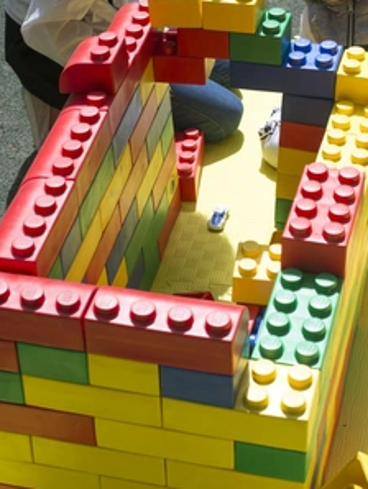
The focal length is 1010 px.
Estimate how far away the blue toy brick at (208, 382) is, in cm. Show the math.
Opposite edges: (160, 385), (242, 378)
True size ≈ 9.5 cm
Apparent size = √((242 − 160)² + (385 − 378)²) = 82 px
Depth = focal length × true size ÷ apparent size = 1010 × 9.5 ÷ 82 = 117.0 cm
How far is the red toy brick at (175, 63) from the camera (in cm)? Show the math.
Opposite edges: (175, 30), (175, 84)
True size ≈ 9.1 cm
Apparent size = 84 − 30 = 54 px
Depth = focal length × true size ÷ apparent size = 1010 × 9.1 ÷ 54 = 170.2 cm
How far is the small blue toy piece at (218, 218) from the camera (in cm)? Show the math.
Opposite edges: (223, 207), (212, 232)
True size ≈ 5.3 cm
Apparent size = √((223 − 212)² + (232 − 207)²) = 27 px
Depth = focal length × true size ÷ apparent size = 1010 × 5.3 ÷ 27 = 198.3 cm
